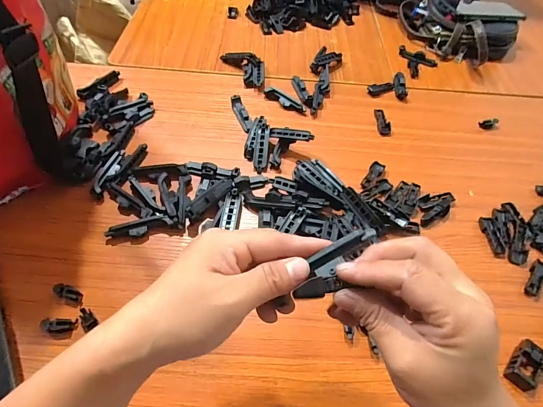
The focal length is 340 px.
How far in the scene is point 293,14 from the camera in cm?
69.8

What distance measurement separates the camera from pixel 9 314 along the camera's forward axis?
1.081 ft

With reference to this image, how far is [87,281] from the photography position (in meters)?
0.354

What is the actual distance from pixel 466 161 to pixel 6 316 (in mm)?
596

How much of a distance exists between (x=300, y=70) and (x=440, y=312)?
530mm

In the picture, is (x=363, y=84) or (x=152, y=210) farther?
(x=363, y=84)

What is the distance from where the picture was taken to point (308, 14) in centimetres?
70.9

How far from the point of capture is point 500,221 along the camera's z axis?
0.425 meters

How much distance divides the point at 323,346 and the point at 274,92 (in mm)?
386

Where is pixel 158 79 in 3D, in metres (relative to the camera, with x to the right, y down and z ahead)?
(-0.189, -0.209, 0.565)

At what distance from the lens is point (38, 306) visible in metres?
0.342

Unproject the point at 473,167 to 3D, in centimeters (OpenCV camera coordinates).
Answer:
(29.5, -5.3, 49.0)

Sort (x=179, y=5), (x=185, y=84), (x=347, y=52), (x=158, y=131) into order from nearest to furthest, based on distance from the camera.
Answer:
(x=158, y=131)
(x=185, y=84)
(x=347, y=52)
(x=179, y=5)

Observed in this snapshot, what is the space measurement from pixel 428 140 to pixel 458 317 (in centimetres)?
41.2

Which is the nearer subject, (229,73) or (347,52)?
(229,73)

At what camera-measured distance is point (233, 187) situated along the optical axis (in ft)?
1.380

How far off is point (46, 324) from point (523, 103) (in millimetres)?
762

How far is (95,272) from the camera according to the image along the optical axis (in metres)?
0.361

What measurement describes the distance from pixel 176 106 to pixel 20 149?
0.222m

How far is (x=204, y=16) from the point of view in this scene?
698 millimetres

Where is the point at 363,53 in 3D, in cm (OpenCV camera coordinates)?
(17.9, -29.1, 65.2)

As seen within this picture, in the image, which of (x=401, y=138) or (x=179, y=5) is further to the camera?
(x=179, y=5)

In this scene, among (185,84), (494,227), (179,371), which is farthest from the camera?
(185,84)
